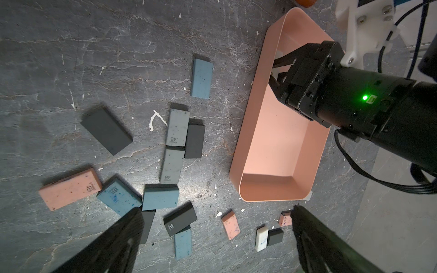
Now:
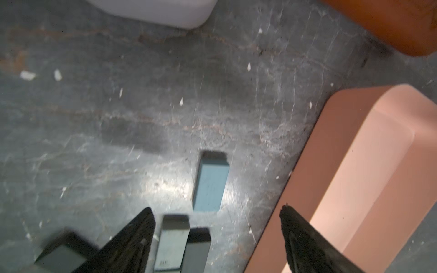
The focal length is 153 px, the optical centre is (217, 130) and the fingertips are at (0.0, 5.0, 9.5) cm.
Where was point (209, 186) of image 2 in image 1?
[201, 77]
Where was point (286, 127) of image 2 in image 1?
[245, 46]
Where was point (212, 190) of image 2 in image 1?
[203, 80]
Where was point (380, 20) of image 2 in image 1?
out of view
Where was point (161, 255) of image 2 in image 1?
[171, 132]
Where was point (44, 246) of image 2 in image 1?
[84, 117]
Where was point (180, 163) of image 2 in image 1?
[180, 61]
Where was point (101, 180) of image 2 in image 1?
[128, 65]
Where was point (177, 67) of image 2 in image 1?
out of view
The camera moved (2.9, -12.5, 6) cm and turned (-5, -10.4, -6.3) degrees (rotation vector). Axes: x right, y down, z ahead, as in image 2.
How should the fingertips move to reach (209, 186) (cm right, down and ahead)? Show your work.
Match in image 1: (201, 77)
Lens distortion: small
Corrected for the turn = (201, 77) rotated by (5, 10.4, 6.3) degrees = (236, 62)
Shift in y = 62 - 186 = -124 px
Pixels from centre = 62 - 130 = -68 px
Depth = (focal length * move down - pixels from centre * move ahead) / shift = (153 * (-12.5) - (-68) * 6) / (-124) = (-1912.5 - (-408)) / (-124) = -1504.5 / (-124) = 12.1 cm
Right of the camera ≈ -0.7 cm
Down from the camera ≈ 4.2 cm
Offset = (right, down, depth) - fingertips = (-0.7, 4.2, 12.1) - (0.0, 5.0, 9.5) = (-0.7, -0.8, 2.6) cm
Between the fingers? no
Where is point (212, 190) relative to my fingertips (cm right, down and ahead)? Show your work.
Match in image 1: (203, 80)
Lens distortion: small
Corrected for the turn = (203, 80) rotated by (5, 10.4, 6.3) degrees = (237, 65)
Shift in y = 65 - 190 = -125 px
Pixels from centre = 65 - 130 = -65 px
Depth = (focal length * move down - pixels from centre * move ahead) / shift = (153 * (-12.5) - (-65) * 6) / (-125) = (-1912.5 - (-390)) / (-125) = -1522.5 / (-125) = 12.2 cm
Right of the camera ≈ -0.4 cm
Down from the camera ≈ 4.5 cm
Offset = (right, down, depth) - fingertips = (-0.4, 4.5, 12.2) - (0.0, 5.0, 9.5) = (-0.4, -0.5, 2.7) cm
Between the fingers? no
